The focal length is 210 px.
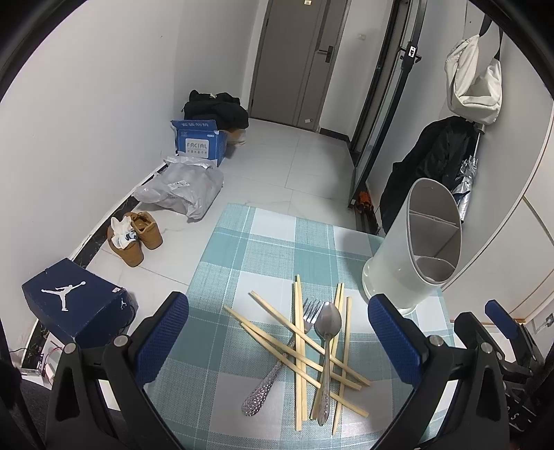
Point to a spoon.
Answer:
(327, 343)

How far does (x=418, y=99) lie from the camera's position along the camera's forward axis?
0.698m

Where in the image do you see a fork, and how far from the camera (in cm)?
(277, 367), 20.5 cm

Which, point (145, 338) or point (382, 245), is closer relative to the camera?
point (145, 338)

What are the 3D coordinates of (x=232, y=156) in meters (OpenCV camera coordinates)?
(-0.312, -0.568, 1.432)

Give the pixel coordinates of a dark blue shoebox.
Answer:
[74,305]

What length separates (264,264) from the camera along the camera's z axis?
1.000ft

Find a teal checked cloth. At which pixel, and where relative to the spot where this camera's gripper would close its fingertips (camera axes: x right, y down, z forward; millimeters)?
(263,242), offset (-19, -24, 203)

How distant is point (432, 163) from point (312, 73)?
207.0cm

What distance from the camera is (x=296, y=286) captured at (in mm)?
276

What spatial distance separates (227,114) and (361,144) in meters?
1.390

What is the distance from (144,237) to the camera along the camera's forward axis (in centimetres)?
71.6

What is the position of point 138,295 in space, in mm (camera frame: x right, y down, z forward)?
(-481, 208, 617)

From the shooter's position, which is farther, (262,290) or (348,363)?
(262,290)

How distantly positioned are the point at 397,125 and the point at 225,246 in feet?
3.763

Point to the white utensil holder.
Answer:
(412,249)

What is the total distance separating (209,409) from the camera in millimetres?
158

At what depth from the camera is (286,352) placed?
0.220 m

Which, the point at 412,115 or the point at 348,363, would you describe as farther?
the point at 412,115

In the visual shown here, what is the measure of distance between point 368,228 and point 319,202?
1.044 feet

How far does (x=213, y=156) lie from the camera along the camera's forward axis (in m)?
1.212

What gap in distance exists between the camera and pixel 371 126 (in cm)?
162.6
